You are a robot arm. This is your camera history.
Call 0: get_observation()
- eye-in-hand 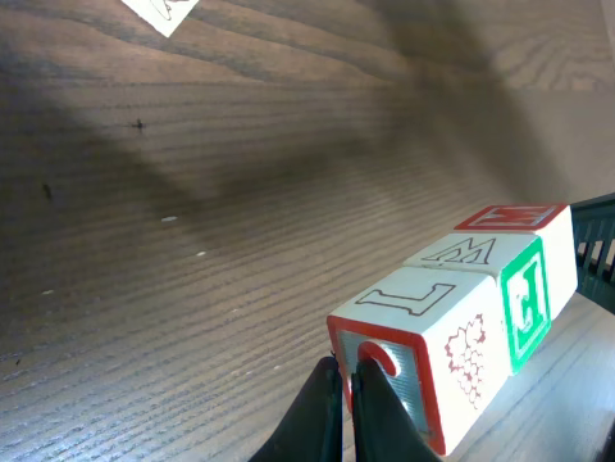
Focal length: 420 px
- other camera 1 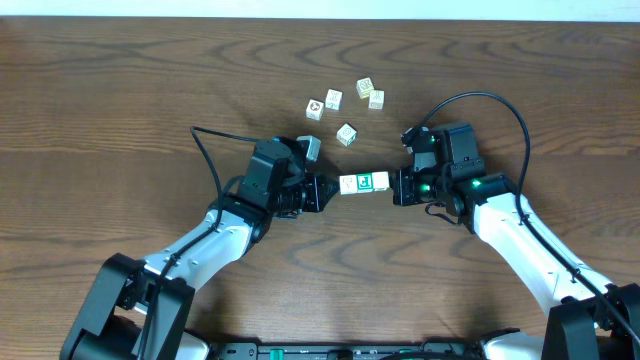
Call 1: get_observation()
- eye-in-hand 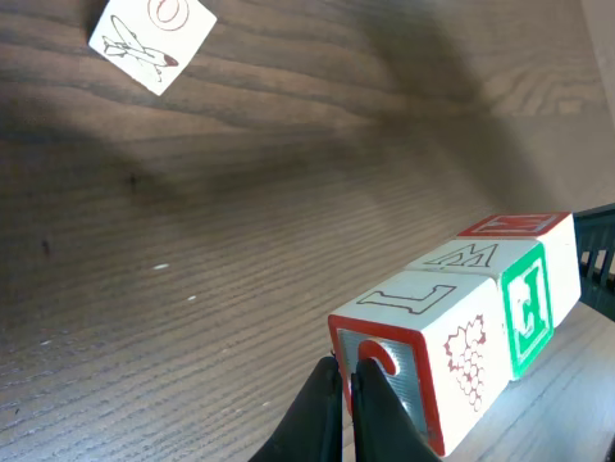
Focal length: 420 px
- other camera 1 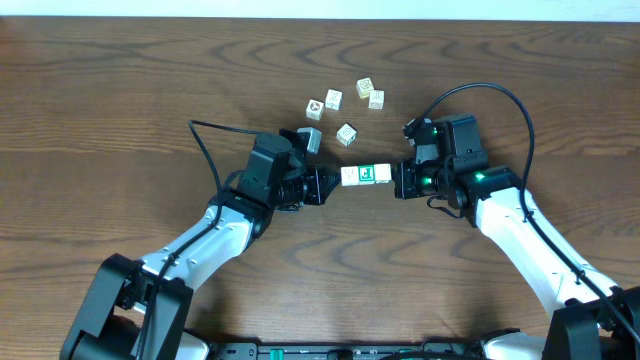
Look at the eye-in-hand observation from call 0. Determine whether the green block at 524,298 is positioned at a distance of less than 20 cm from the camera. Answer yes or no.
yes
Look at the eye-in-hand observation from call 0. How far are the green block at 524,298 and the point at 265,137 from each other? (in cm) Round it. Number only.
13
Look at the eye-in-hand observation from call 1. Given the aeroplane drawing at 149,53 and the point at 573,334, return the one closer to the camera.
aeroplane drawing at 149,53
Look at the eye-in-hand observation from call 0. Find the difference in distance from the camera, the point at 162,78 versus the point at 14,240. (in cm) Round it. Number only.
3
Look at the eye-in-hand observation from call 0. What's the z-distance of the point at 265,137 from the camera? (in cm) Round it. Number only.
19
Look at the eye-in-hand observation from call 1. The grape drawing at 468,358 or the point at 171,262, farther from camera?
point at 171,262
